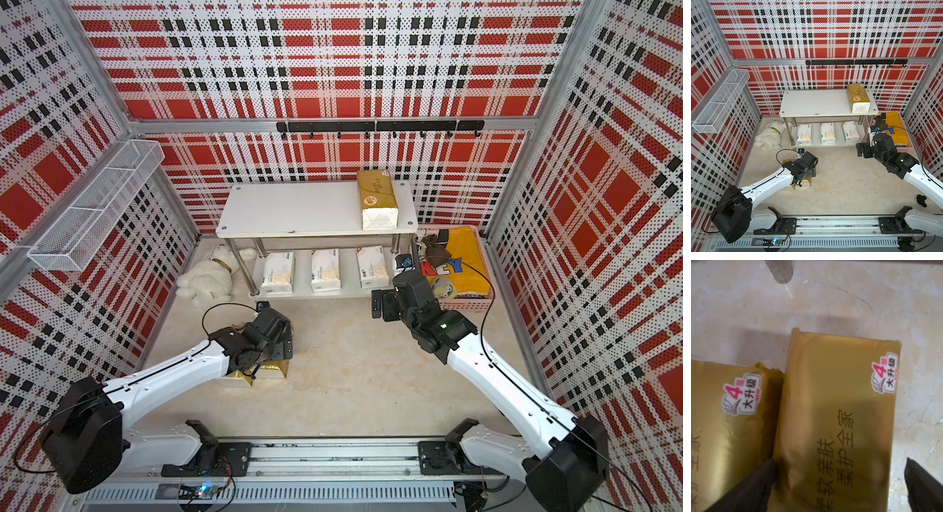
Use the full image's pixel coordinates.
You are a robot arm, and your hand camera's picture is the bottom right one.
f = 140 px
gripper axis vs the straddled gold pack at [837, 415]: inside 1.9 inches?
yes
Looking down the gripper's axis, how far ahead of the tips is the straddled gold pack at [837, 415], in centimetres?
0.9 centimetres
